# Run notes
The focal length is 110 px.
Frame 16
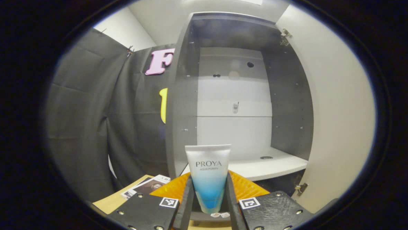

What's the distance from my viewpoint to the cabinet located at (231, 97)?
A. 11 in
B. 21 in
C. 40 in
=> B
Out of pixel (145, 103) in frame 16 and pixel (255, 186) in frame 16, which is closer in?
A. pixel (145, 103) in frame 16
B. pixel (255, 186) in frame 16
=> B
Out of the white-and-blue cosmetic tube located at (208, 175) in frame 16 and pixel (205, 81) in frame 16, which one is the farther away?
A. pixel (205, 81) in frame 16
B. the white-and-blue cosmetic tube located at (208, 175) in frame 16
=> A
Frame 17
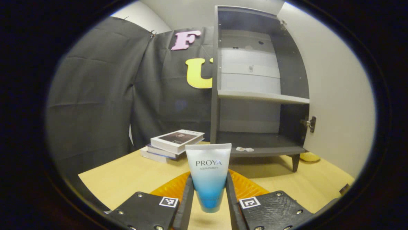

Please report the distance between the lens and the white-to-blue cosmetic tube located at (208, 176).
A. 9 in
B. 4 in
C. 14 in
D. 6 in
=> B
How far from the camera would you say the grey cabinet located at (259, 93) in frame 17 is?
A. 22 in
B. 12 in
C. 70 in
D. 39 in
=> B
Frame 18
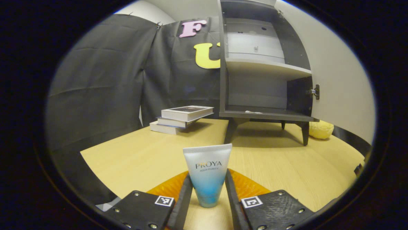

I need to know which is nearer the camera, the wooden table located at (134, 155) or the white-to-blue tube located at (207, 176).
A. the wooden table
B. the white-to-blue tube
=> B
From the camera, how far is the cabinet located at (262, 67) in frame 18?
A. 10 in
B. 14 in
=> B
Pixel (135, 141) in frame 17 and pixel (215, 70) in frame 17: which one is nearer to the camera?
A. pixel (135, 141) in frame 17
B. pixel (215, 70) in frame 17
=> B
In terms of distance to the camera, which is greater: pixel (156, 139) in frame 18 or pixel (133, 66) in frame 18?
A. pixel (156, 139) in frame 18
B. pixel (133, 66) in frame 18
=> B
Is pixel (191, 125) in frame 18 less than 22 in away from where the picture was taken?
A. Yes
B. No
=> B
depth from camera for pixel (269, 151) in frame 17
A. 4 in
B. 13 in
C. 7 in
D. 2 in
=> B
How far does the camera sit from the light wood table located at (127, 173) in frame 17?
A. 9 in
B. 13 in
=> B
